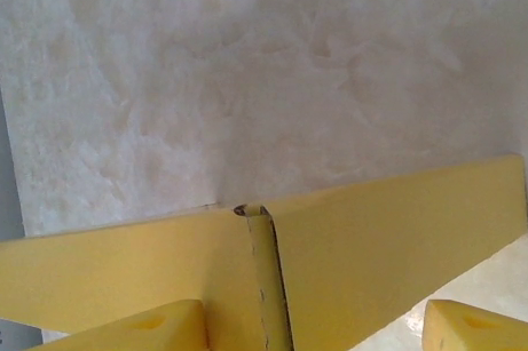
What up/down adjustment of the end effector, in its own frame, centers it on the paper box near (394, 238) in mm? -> Should be 7 mm up.
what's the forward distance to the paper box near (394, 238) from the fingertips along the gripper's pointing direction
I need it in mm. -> The paper box near (394, 238): 20 mm.
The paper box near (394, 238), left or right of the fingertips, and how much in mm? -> I'd say 19 mm to the right.
